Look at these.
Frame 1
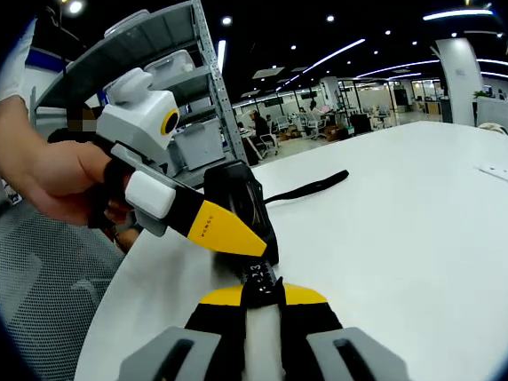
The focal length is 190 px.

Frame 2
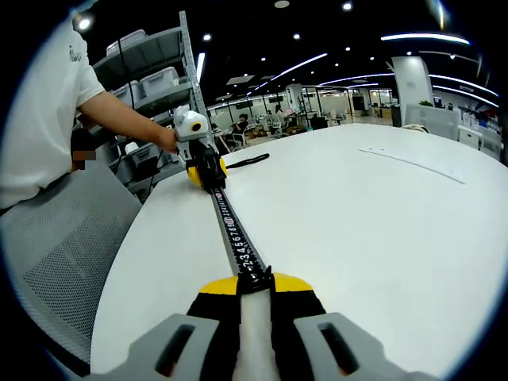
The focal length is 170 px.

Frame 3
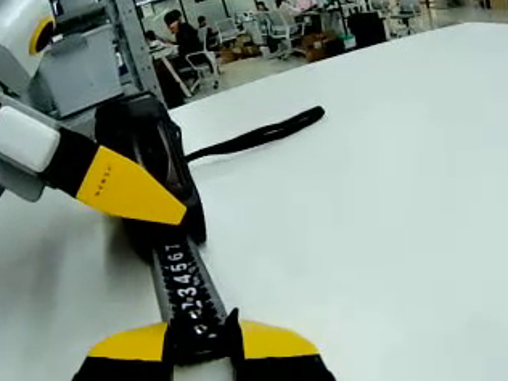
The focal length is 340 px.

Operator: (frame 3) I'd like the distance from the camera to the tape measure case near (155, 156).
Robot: Approx. 17.6 cm.
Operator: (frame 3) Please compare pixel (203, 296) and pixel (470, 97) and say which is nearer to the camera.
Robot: Pixel (203, 296).
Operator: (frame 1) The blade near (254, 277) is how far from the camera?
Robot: Approx. 12.1 cm.
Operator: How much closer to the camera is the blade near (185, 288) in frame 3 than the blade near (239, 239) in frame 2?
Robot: 2.9 cm.
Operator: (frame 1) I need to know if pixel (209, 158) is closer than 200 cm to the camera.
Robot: Yes.
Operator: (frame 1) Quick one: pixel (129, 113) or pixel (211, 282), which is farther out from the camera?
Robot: Pixel (211, 282).
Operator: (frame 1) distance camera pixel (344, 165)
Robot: Approx. 31.8 cm.
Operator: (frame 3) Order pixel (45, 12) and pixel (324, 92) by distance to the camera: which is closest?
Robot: Pixel (45, 12).
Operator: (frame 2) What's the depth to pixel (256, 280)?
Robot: Approx. 11.1 cm.
